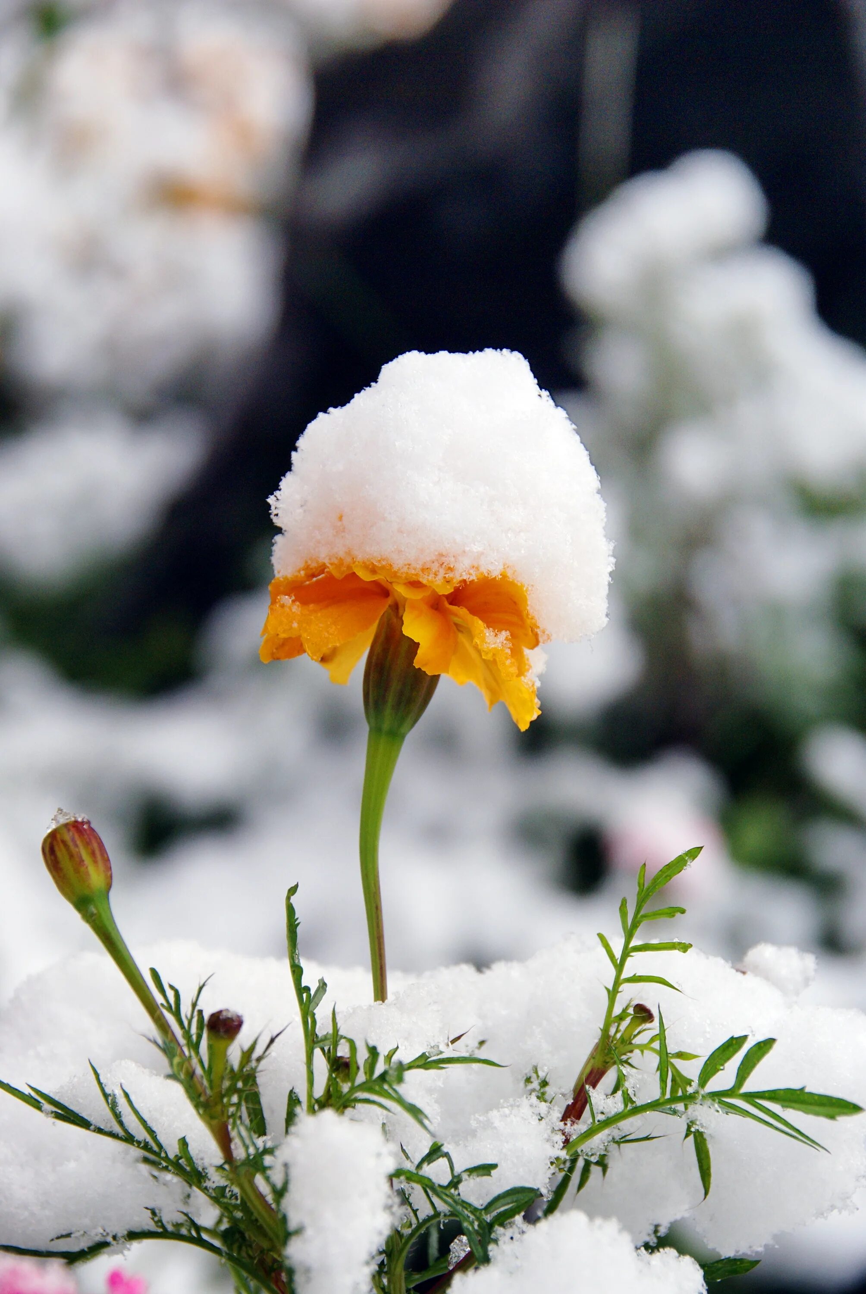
the curved stem seen at 369,843 distance to camera:
20.1 cm
farther from camera (the green stem seen at 176,1056 vs the orange petal seen at 494,669):
the orange petal
d(the green stem seen at 176,1056, the surface at 351,609):
6.5 cm
measured depth of the surface at 458,509:
19.7 cm
depth to the snow cap on flower seen at 442,527:
19.6 cm
Euclidean the orange petal seen at 494,669–the snow cap on flower seen at 442,527:
2.4 cm
the surface at 392,507 distance from lens:
19.8 cm
